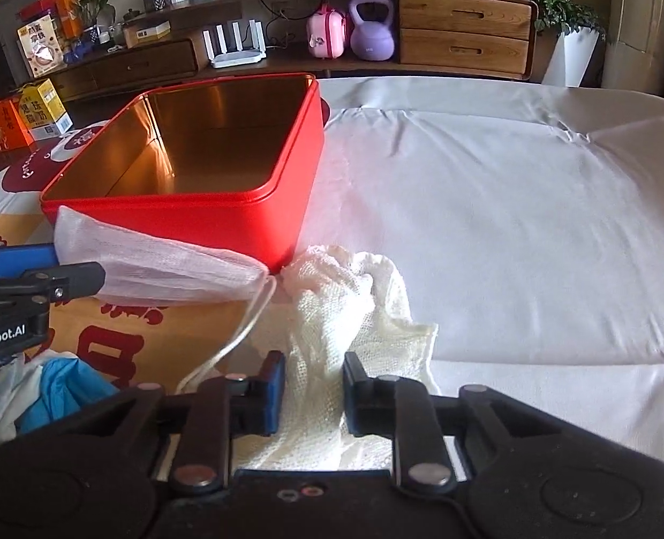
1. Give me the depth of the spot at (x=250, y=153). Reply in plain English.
Along the camera's viewing axis, the spot at (x=250, y=153) is 35.1 centimetres out.
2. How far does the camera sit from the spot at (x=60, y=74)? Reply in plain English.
The spot at (x=60, y=74) has a depth from the camera of 148.9 centimetres.
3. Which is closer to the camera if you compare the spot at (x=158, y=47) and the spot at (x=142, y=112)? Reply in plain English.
Between the spot at (x=158, y=47) and the spot at (x=142, y=112), the lens is nearest to the spot at (x=142, y=112).
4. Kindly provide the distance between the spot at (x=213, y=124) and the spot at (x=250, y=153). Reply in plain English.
As the crow flies, the spot at (x=213, y=124) to the spot at (x=250, y=153) is 5.3 centimetres.
